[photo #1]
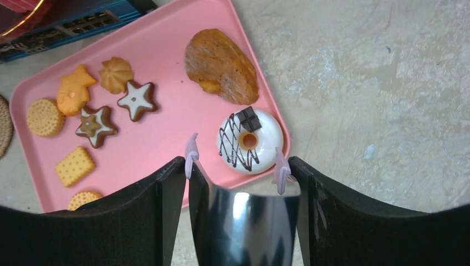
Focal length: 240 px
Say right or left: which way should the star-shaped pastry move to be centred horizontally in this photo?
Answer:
right
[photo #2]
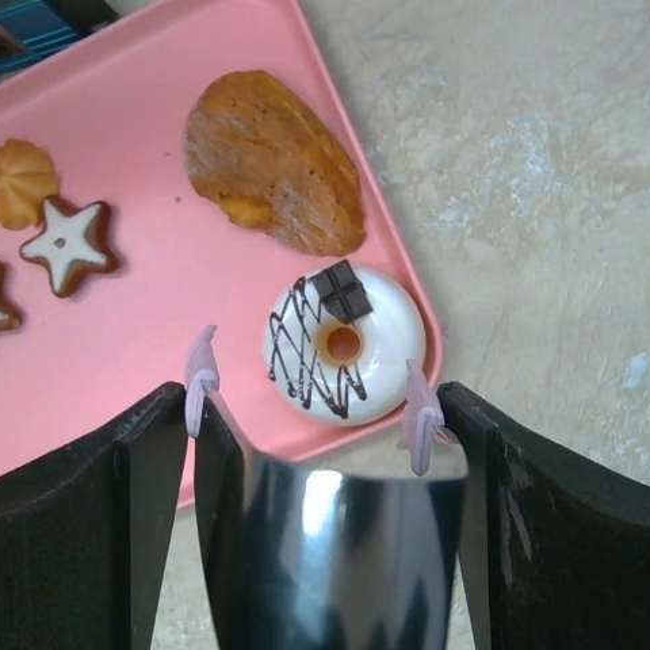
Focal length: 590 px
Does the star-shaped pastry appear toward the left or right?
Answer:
left
